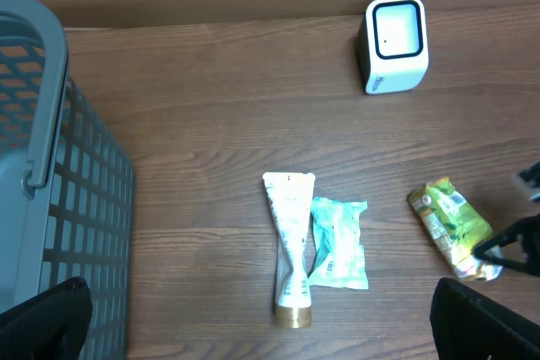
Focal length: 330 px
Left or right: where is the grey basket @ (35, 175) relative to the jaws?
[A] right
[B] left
[B] left
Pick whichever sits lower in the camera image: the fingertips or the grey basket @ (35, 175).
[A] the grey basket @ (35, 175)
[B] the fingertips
[B] the fingertips
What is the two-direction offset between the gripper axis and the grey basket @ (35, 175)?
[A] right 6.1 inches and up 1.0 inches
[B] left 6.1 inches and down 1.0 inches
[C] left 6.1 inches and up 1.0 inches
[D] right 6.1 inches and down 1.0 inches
[B] left 6.1 inches and down 1.0 inches
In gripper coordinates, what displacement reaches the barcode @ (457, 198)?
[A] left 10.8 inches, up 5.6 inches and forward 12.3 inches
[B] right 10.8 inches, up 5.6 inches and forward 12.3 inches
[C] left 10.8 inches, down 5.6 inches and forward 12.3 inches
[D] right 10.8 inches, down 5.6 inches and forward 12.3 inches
[D] right 10.8 inches, down 5.6 inches and forward 12.3 inches
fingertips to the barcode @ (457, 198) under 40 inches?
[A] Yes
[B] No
[A] Yes
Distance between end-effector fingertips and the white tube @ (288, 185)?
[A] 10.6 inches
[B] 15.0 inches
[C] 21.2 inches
[B] 15.0 inches
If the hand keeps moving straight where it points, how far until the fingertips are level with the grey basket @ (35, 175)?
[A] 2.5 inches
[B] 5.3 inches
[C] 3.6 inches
[B] 5.3 inches
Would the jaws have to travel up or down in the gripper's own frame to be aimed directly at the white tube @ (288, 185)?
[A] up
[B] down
[B] down
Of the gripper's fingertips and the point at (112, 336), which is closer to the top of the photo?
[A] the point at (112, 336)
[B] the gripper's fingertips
[B] the gripper's fingertips
